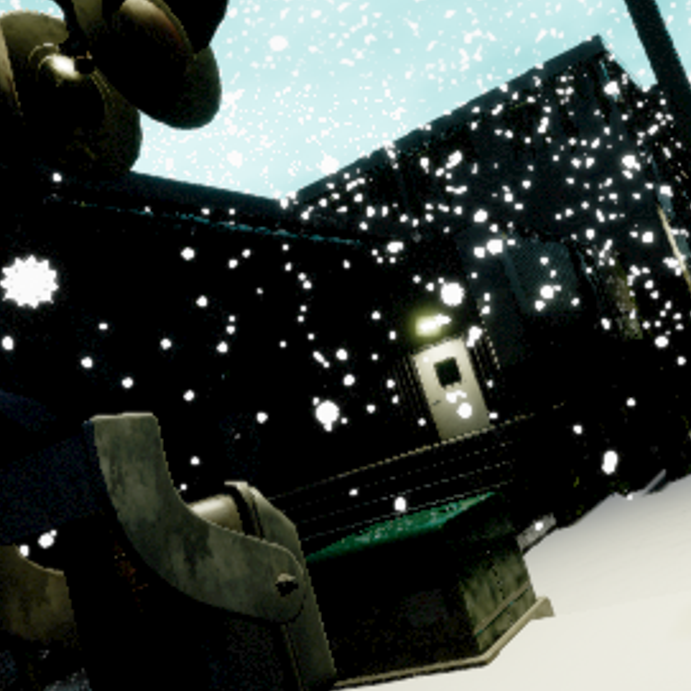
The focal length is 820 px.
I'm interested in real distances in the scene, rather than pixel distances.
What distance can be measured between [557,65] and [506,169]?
5191mm

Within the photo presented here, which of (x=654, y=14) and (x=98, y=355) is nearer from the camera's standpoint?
(x=654, y=14)

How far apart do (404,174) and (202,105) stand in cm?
3701

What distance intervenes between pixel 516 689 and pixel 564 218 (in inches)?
1294

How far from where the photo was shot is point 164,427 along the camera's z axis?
21.1m

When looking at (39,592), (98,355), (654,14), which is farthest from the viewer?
(98,355)

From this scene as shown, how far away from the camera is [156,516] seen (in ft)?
7.35

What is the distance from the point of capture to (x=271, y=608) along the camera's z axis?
98.0 inches

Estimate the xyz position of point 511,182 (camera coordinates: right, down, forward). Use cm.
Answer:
(778, -774, 3714)

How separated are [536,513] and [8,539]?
11.6 m

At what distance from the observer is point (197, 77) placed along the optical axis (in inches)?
129

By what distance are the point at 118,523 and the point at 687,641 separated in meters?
4.27

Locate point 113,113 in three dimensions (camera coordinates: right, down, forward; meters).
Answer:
(-1.00, -1.02, 3.52)

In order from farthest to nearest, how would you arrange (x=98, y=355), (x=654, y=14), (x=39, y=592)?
(x=98, y=355)
(x=654, y=14)
(x=39, y=592)

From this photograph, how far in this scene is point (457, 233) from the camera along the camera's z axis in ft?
68.8

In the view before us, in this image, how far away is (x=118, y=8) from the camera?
114 inches

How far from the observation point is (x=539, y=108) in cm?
3622

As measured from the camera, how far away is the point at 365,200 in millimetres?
41169

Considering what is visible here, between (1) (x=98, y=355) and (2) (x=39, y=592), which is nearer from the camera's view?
(2) (x=39, y=592)

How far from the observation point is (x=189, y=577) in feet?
7.44

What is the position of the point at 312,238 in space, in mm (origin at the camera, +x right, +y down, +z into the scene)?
(-1046, -3688, 27026)

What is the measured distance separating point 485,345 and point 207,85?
18.1m
